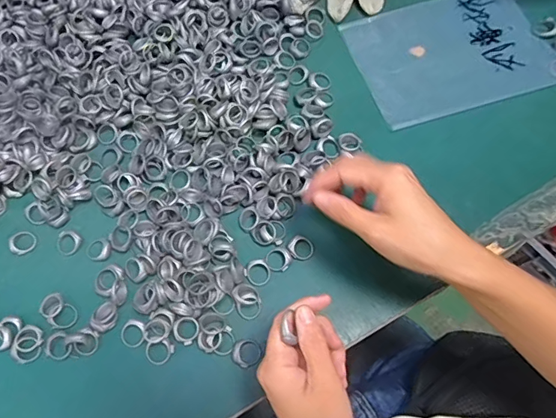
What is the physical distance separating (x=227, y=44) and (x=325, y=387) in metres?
0.366

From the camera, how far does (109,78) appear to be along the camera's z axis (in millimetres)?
458

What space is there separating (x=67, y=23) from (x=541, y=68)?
0.514 m

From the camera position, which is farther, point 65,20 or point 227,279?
point 65,20

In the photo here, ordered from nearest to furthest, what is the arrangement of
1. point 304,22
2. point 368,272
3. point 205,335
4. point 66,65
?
point 205,335
point 368,272
point 66,65
point 304,22

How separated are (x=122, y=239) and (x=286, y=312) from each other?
0.597ft

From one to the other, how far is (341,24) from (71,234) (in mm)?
373

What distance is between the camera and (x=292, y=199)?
1.422ft

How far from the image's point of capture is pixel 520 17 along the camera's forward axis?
0.545 metres

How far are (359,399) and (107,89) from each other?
1.400ft

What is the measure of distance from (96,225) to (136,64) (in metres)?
0.179

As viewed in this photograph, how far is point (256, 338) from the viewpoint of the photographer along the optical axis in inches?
15.29

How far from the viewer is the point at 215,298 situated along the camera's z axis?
0.384m

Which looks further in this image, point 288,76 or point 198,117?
point 288,76

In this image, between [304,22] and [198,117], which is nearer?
[198,117]

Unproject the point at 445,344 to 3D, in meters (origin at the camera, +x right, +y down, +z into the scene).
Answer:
(0.198, 0.164, 0.565)

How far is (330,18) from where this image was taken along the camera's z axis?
530 millimetres

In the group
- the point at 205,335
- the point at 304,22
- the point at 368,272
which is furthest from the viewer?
the point at 304,22

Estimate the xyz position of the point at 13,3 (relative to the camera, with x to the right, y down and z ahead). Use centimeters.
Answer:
(-30.7, -23.6, 49.7)

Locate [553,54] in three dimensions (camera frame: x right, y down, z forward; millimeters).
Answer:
(289, -164, 518)

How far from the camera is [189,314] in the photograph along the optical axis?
38.6 centimetres

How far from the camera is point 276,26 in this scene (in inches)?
20.38

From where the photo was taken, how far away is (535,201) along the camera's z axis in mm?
453
